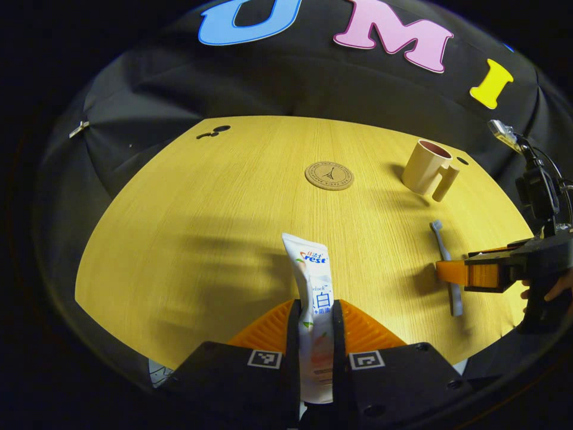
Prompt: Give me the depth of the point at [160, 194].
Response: around 297 mm

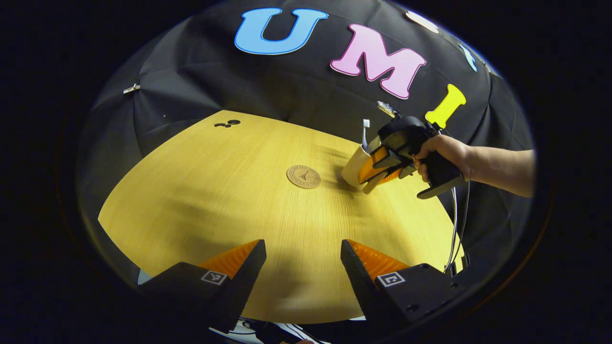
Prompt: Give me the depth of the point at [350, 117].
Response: around 595 mm

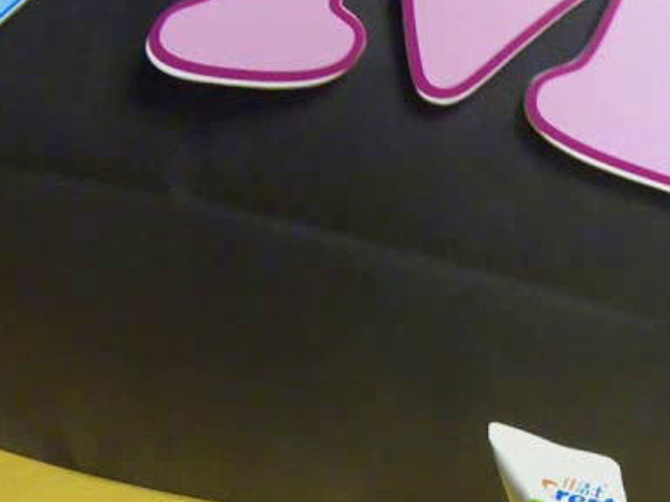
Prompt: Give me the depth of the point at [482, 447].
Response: around 340 mm

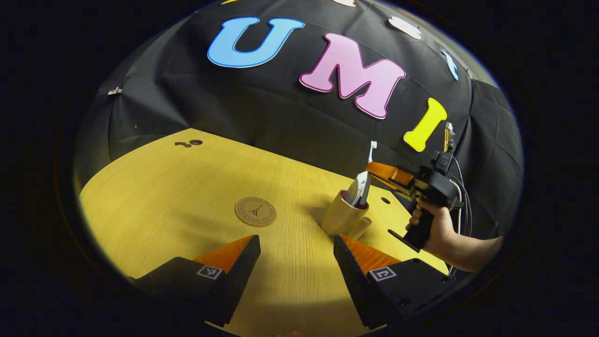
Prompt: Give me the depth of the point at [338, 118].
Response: around 508 mm

